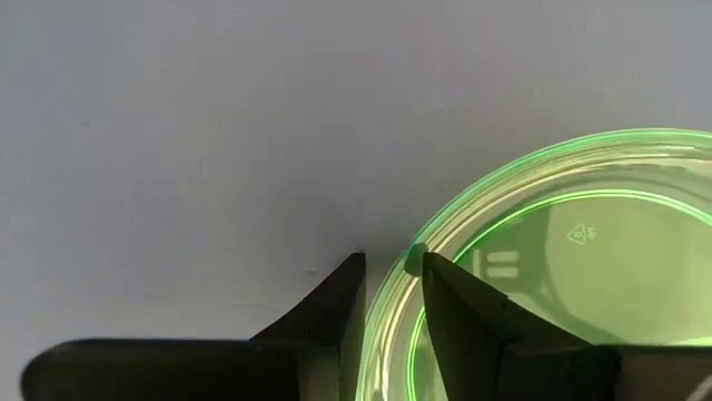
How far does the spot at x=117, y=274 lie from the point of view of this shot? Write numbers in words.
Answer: four inches
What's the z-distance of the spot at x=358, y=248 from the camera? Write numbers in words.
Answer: four inches
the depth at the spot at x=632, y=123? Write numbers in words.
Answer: four inches
